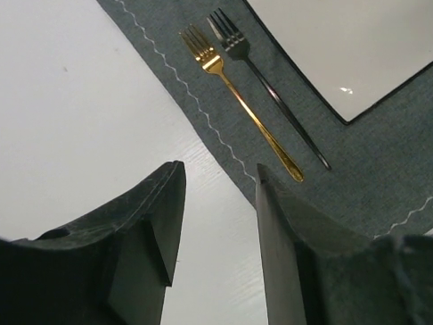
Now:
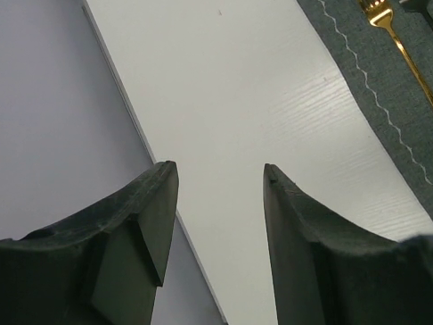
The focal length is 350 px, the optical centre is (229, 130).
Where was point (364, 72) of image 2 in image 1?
[206, 114]
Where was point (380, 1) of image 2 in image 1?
[210, 50]
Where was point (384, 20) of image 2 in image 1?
[215, 66]
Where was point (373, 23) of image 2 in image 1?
[207, 70]
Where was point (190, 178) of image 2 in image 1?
hidden
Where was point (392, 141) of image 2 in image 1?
[238, 174]
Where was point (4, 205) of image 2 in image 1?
out of view
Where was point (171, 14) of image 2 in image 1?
[11, 73]
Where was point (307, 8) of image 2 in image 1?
[150, 61]
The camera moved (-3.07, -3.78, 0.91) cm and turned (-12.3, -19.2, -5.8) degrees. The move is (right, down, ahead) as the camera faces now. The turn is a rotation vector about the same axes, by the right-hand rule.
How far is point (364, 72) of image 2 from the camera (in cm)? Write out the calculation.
Match in image 1: (206, 114)
Lens distortion: small
With the camera's turn undone = (206, 114) rotated by (12.3, 19.2, 5.8) degrees = (333, 38)
Disparity in y = 38 - 72 = -34 px
Pixels from centre = 38 - 130 = -92 px
Depth = (focal length · move down - pixels from centre · move ahead) / disparity = (350 · (-3.78) - (-92) · 0.91) / (-34) = (-1323 - (-83.72)) / (-34) = -1239.28 / (-34) = 36.4 cm
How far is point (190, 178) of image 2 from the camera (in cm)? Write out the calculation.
Match in image 1: hidden, so can't triangulate
Depth by eye ≈ 49.6 cm
